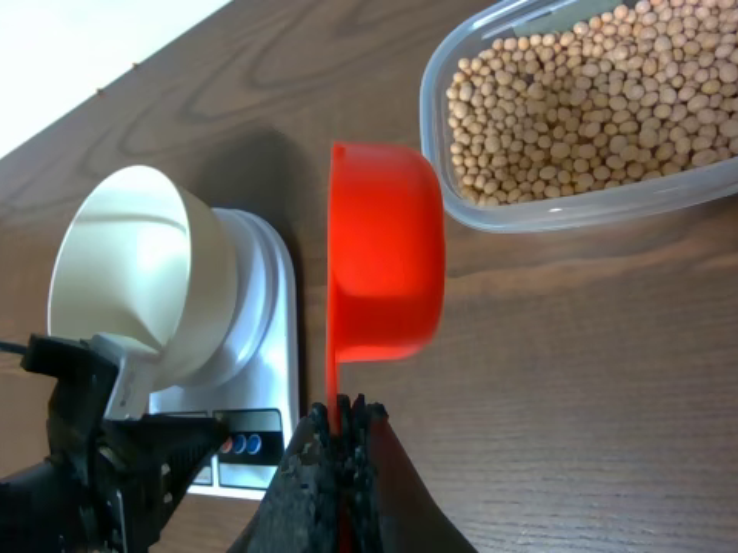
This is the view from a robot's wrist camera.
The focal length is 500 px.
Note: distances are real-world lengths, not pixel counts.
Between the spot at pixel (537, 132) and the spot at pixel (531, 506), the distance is 19.2 cm.
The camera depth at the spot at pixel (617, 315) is 26.7 cm.
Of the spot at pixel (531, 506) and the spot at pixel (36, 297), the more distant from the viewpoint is the spot at pixel (36, 297).
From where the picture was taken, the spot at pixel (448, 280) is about 31.7 cm away.
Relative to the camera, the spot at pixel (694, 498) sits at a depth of 23.7 cm.
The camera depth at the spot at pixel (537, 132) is 25.1 cm.
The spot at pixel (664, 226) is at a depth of 26.4 cm.
